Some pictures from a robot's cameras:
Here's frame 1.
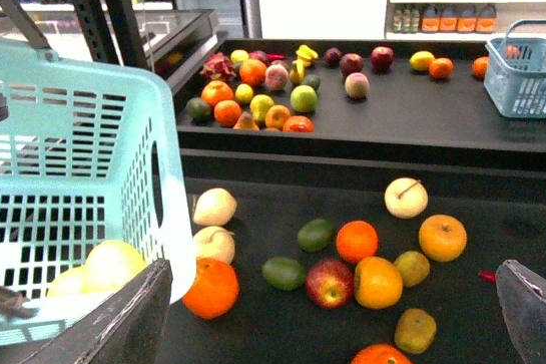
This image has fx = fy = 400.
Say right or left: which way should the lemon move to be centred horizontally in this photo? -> left
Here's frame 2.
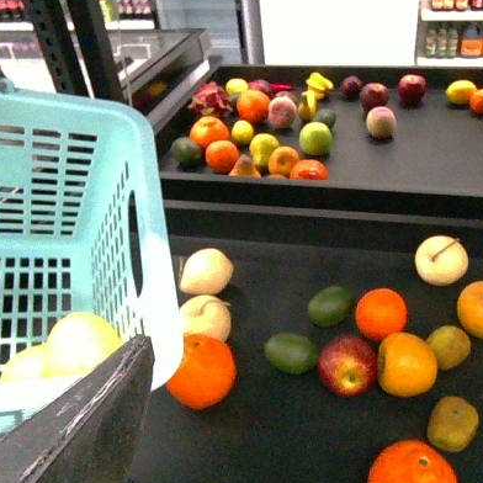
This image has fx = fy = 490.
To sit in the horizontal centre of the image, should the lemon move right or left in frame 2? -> left
